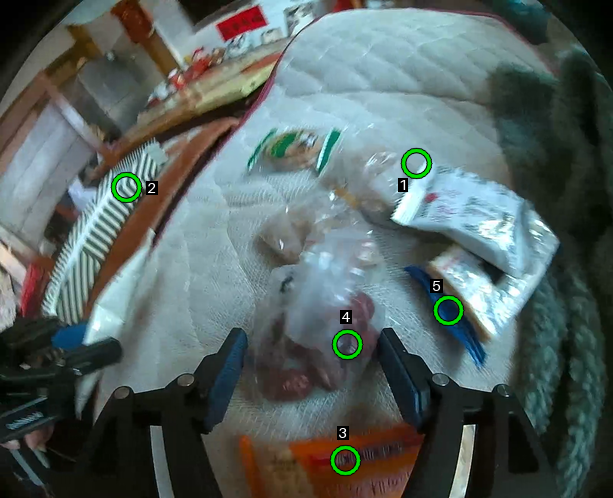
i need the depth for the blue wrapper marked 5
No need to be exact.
around 11 cm
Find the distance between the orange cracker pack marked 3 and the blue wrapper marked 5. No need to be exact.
around 9 cm
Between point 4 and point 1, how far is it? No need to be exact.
around 17 cm
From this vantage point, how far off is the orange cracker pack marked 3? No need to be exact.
around 8 cm
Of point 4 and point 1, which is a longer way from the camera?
point 1
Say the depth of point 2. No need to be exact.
around 22 cm
